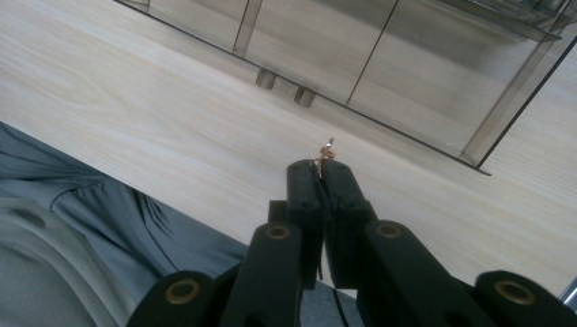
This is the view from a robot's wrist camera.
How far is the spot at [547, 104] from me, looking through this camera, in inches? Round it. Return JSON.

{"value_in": 7}

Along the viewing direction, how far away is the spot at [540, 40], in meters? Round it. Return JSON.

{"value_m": 0.17}

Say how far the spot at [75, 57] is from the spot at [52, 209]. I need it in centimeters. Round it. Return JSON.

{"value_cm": 18}

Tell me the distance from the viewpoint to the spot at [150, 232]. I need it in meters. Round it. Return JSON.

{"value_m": 0.33}

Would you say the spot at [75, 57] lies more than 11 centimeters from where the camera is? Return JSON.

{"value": true}

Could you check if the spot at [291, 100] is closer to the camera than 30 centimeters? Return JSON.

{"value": true}

